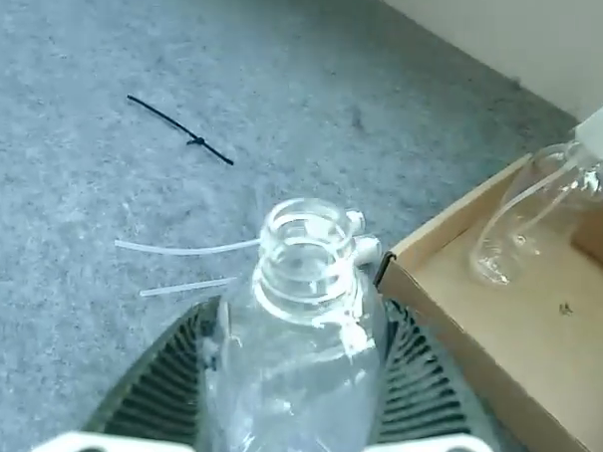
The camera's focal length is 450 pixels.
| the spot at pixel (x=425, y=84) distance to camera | 41.9 cm |
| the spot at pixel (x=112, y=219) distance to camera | 27.8 cm |
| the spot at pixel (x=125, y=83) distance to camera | 36.6 cm |
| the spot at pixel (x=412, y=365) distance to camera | 9.6 cm |
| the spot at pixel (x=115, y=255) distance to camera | 26.2 cm |
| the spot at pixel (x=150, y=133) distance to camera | 33.1 cm |
